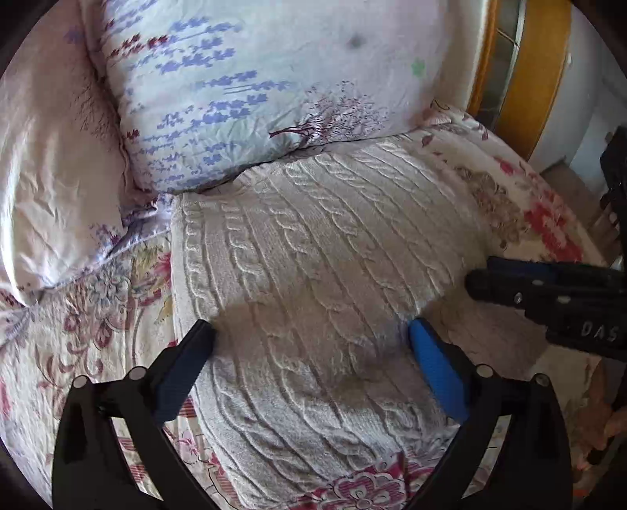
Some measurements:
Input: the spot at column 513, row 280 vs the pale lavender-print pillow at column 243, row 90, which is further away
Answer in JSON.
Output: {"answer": "pale lavender-print pillow at column 243, row 90"}
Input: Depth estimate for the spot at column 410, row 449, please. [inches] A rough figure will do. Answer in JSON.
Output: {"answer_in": 3}
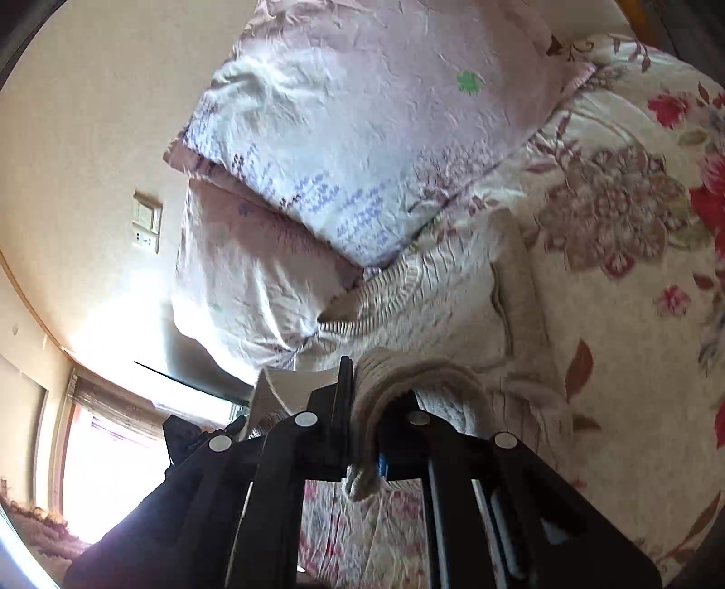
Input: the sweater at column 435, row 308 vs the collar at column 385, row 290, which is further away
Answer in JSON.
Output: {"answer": "collar"}
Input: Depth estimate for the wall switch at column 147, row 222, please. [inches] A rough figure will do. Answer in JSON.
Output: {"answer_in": 20}
